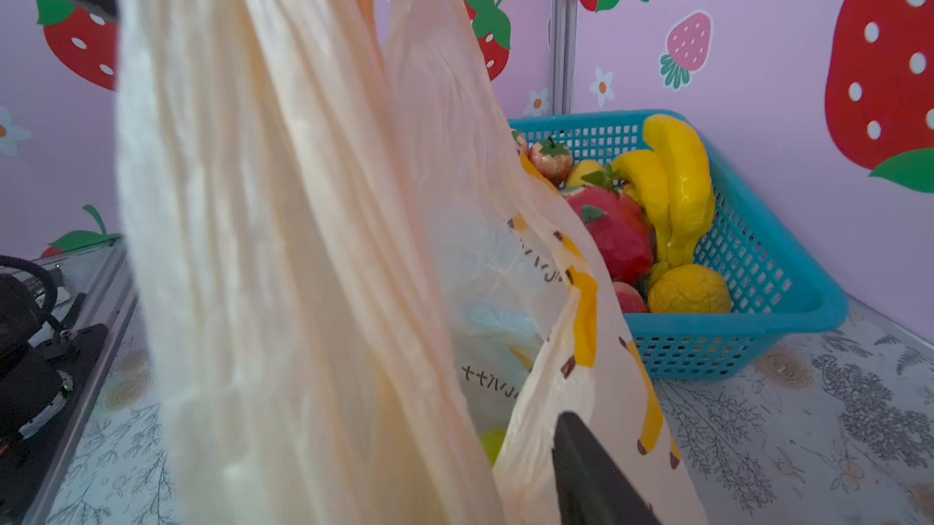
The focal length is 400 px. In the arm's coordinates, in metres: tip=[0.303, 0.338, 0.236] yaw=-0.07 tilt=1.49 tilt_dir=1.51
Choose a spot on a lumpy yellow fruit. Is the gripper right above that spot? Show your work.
Lumpy yellow fruit: at (690, 290)
Spot straight below the gripper: below the picture
Error right in the picture ≈ 0.192 m
Error up in the picture ≈ 0.195 m
Picture right, in the arm's axes = (cos(yaw), sin(yaw)) = (cos(-0.07), sin(-0.07)) = (0.998, -0.070)
Picture up, in the arm's axes = (-sin(yaw), cos(yaw)) = (0.070, 0.998)
Move = error right × picture right + error up × picture up = 0.192 × (0.998, -0.070) + 0.195 × (0.070, 0.998) = (0.205, 0.181) m
New position = tip + move = (0.303, 0.338) + (0.205, 0.181) = (0.508, 0.519) m
Distance to move = √(0.205² + 0.181²) = 0.273 m
Lined up (within 0.02 m)? 0.273 ≥ 0.02, so no
